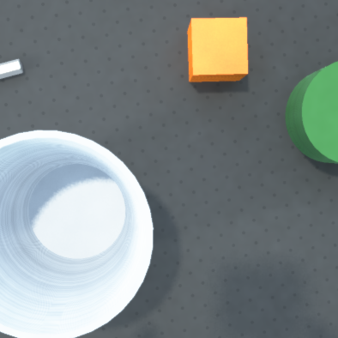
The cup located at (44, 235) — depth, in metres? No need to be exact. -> 0.33 metres.
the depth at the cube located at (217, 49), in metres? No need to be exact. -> 0.30 metres.
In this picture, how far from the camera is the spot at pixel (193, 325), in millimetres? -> 337 millimetres.
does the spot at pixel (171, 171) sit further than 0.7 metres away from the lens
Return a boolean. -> False
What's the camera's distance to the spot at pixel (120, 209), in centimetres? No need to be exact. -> 33 centimetres.
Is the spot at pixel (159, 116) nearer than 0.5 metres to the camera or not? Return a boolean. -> True
